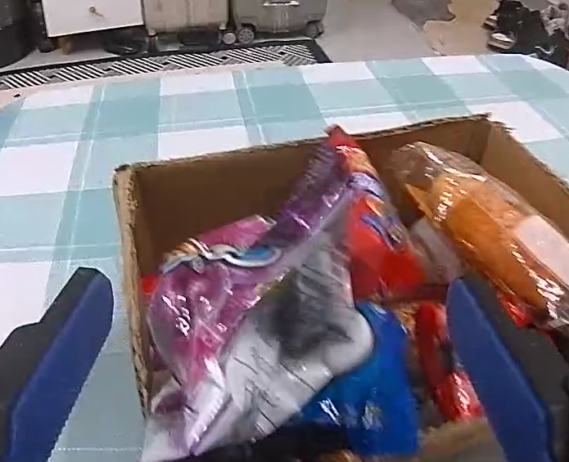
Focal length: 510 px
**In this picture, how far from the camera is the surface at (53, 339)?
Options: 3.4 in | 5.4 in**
3.4 in

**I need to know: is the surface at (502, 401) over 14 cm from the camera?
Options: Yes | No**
No

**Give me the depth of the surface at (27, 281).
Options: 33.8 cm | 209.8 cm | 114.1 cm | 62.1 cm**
33.8 cm

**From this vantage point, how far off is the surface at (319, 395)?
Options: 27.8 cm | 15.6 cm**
15.6 cm

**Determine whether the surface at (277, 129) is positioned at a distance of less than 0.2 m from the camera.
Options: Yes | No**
No

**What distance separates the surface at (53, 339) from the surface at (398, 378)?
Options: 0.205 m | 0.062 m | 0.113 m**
0.113 m

